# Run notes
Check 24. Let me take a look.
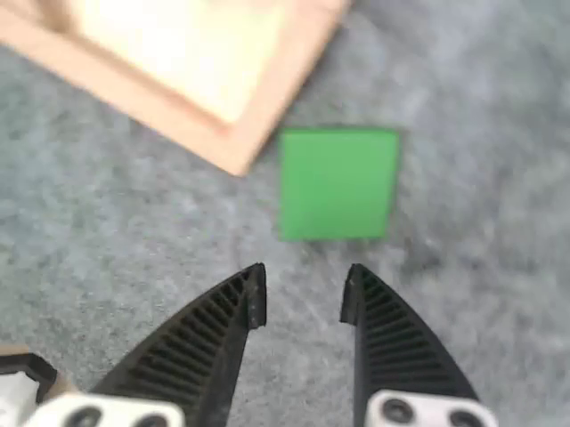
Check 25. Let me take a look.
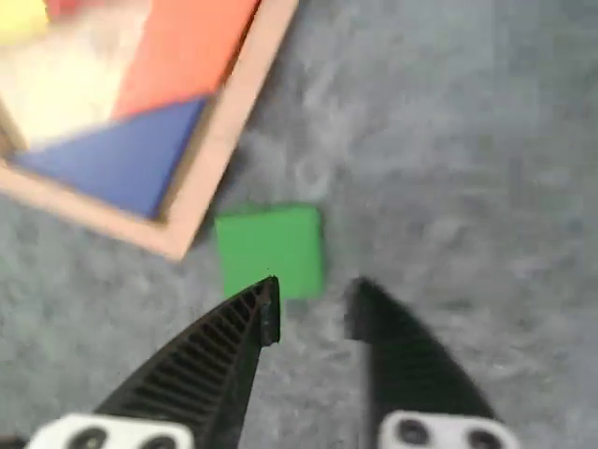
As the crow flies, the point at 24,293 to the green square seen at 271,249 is 10 centimeters.
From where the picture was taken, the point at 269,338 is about 12 centimeters away.
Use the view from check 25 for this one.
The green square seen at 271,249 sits 15 centimeters from the camera.
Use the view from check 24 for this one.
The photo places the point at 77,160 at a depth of 13 centimeters.
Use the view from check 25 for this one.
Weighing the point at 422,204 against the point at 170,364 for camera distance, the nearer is the point at 170,364.
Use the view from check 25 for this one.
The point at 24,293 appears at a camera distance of 16 centimeters.
